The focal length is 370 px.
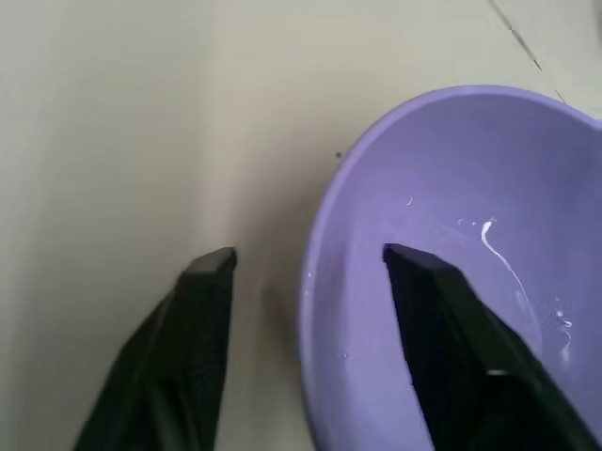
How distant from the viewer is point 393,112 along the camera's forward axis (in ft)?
0.295

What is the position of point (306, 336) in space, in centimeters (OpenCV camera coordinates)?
(0.2, 2.1, 7.1)

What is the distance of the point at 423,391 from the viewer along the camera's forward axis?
78 mm

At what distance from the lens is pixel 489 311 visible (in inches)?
2.67

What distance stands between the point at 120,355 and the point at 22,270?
70 mm

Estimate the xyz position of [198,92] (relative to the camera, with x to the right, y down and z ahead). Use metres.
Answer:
(-0.037, -0.051, 0.141)

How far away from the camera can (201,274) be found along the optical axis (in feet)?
0.250

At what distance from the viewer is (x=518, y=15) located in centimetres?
21.2

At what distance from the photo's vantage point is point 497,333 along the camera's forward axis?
63 mm

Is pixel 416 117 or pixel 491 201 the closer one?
pixel 416 117

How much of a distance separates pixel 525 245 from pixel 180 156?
13.5cm

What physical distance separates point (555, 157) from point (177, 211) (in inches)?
4.96

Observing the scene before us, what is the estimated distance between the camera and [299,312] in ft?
0.243

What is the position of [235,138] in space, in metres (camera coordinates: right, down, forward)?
(-0.022, -0.032, 0.138)

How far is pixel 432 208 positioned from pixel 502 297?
5.0 cm

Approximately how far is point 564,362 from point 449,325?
0.381 ft

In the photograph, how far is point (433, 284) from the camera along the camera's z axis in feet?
0.240

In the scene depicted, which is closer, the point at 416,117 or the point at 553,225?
the point at 416,117

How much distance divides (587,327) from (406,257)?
4.07 inches

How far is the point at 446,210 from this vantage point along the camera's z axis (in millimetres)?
138

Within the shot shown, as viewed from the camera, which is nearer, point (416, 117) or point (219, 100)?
point (416, 117)
